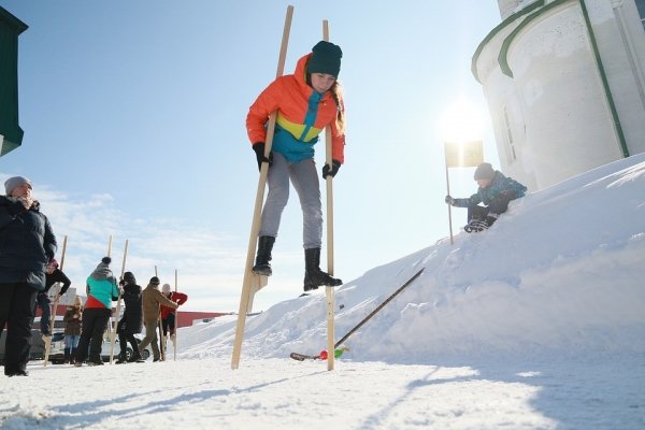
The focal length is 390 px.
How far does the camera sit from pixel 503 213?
666cm

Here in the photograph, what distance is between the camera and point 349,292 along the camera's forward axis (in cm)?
1170

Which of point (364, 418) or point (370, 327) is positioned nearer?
point (364, 418)

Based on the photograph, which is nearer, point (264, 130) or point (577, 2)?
point (264, 130)

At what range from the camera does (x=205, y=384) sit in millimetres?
2098

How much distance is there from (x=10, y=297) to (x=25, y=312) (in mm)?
182

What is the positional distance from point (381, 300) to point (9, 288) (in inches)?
226

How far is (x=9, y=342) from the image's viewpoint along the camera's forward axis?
137 inches

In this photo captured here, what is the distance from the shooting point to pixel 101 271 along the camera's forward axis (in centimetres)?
738

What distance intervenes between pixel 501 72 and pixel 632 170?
10.8 m

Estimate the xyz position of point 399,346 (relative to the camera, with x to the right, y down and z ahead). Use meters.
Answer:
(1.01, 1.73, 5.13)

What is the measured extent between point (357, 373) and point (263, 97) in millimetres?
2402

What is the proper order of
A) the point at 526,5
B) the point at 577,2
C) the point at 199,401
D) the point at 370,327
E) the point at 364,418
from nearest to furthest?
the point at 364,418, the point at 199,401, the point at 370,327, the point at 577,2, the point at 526,5

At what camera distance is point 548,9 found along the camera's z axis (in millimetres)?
11289

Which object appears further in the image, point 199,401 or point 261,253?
point 261,253

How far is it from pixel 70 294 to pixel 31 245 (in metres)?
31.9

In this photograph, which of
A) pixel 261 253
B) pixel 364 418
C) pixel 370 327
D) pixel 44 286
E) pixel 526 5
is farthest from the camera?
pixel 526 5

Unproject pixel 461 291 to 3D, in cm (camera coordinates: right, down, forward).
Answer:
(184, 101, 515)

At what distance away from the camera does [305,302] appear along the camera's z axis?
43.2 feet

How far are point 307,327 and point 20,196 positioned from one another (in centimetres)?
654

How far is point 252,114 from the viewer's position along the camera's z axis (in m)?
3.52

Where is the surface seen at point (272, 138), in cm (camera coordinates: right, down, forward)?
(-44, -67, 340)

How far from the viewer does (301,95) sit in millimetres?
3391
